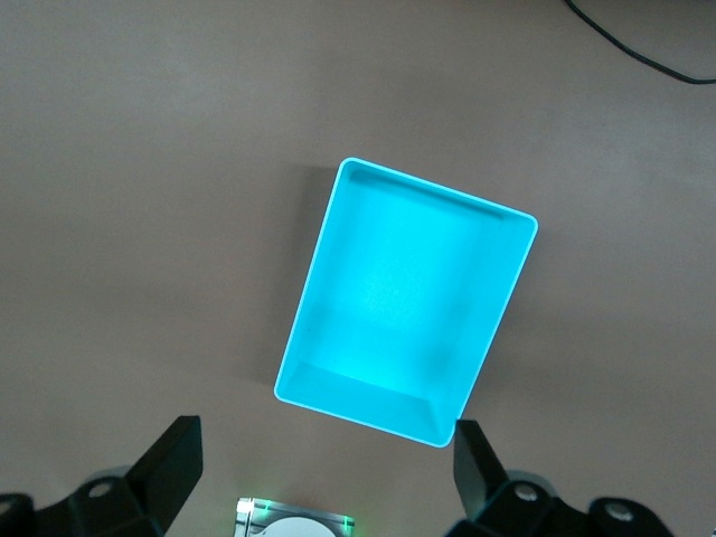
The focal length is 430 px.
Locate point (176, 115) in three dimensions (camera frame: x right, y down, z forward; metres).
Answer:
(-0.248, -0.208, 0.578)

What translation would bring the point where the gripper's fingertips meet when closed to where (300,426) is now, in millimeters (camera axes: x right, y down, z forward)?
(-84, 187, 516)

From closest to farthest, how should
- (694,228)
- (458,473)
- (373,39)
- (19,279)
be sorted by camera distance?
(458,473) → (373,39) → (694,228) → (19,279)

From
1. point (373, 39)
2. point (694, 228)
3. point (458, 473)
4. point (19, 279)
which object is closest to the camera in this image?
point (458, 473)

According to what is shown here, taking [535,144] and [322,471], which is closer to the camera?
[535,144]

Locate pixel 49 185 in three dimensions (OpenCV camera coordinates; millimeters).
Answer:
(-438, -120, 605)

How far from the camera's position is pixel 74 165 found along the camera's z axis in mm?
598

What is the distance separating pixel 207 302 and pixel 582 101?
23.04 inches

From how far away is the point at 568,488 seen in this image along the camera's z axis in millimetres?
692

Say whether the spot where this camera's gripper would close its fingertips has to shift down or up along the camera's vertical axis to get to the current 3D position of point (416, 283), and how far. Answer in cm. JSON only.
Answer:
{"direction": "up", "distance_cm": 4.1}

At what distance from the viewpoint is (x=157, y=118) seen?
58.0cm

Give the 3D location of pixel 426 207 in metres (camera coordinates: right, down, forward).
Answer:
(0.091, -0.086, 0.593)

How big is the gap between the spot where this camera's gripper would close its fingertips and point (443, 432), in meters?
0.463

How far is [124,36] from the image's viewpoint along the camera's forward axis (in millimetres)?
558

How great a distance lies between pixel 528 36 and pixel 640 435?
23.98 inches

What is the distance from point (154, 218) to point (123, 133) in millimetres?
120

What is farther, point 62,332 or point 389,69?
point 62,332

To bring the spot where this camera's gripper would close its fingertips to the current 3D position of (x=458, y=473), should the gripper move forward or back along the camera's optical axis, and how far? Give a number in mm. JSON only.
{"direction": "back", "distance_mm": 22}

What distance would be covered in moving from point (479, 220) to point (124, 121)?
0.501 metres

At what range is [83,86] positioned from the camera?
0.573m

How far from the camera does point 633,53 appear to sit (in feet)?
1.782

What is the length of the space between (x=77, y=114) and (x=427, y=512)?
798 mm

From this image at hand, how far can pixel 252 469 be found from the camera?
702 millimetres

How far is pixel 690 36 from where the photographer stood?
1.763 ft

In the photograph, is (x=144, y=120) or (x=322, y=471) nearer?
(x=144, y=120)

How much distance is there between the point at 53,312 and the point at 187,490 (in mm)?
654

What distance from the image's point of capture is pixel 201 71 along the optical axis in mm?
564
